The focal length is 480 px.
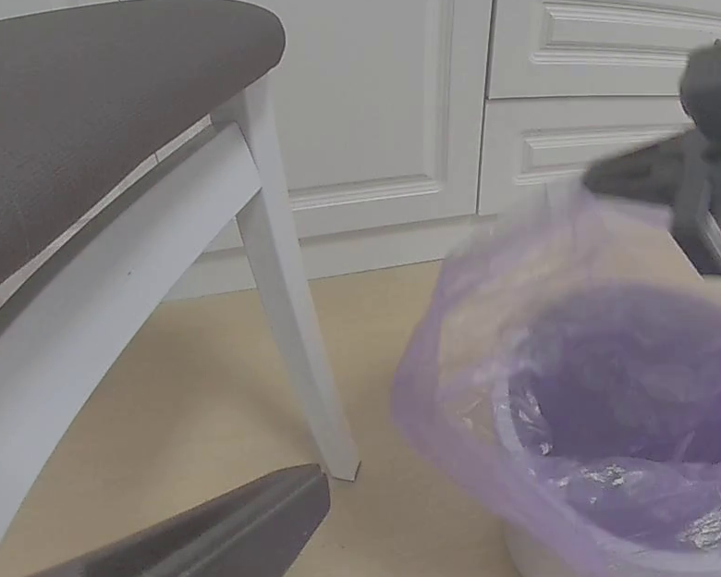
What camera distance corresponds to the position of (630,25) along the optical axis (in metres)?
0.482

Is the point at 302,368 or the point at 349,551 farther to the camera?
the point at 349,551

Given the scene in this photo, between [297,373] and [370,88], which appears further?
[370,88]

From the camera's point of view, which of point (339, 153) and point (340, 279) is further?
point (340, 279)

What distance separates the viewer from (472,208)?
0.671 m

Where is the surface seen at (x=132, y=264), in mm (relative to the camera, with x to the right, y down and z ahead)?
(-89, -8, 190)

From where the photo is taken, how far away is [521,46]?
1.657ft

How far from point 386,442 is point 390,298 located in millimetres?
225

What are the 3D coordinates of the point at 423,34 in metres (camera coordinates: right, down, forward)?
(0.057, -0.283, 0.496)

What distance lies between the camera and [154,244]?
0.656 feet

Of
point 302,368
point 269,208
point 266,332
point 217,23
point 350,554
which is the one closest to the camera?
point 217,23

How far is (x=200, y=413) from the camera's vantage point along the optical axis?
0.591 meters

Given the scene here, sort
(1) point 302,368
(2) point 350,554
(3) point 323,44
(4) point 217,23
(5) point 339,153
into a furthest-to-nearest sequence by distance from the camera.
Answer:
1. (5) point 339,153
2. (3) point 323,44
3. (2) point 350,554
4. (1) point 302,368
5. (4) point 217,23

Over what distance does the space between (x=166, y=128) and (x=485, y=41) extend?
46.0 cm

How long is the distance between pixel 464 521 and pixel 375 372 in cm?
21.4

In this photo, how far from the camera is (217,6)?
0.736 ft

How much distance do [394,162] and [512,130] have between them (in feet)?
0.532

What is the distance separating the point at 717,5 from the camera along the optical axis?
454 mm

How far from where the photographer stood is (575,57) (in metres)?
0.515

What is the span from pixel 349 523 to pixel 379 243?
37.8 centimetres

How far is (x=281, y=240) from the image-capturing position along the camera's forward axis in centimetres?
29.6

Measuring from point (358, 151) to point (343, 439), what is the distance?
339 mm

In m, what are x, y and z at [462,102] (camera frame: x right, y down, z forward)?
(0.116, -0.229, 0.556)
